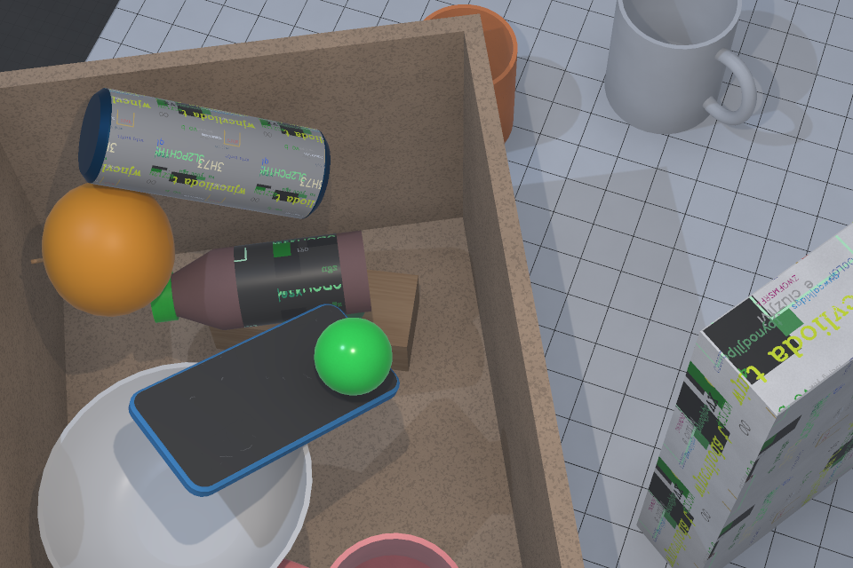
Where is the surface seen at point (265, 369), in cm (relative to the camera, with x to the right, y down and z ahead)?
(-8.9, 4.7, 85.8)

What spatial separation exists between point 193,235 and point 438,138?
18.9cm

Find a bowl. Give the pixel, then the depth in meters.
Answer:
[147, 506], 0.879 meters

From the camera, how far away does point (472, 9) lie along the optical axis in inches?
41.82

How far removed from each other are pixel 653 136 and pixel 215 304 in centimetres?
37.3

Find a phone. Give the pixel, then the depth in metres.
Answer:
(248, 405), 0.840 metres

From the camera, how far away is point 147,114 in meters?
0.844

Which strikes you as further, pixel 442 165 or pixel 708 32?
pixel 708 32

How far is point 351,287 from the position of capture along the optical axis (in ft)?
2.986

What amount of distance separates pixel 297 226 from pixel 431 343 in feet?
0.405

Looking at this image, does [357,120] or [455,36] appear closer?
[455,36]

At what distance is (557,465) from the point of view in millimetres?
771

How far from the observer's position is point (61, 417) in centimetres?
100.3

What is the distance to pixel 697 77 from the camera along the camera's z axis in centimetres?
105.8

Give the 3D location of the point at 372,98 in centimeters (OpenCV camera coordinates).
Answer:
(-3.2, -11.2, 94.0)

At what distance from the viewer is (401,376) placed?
1030 millimetres

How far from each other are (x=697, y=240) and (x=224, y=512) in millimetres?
397

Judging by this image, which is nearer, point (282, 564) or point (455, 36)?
point (282, 564)

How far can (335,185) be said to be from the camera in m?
1.024
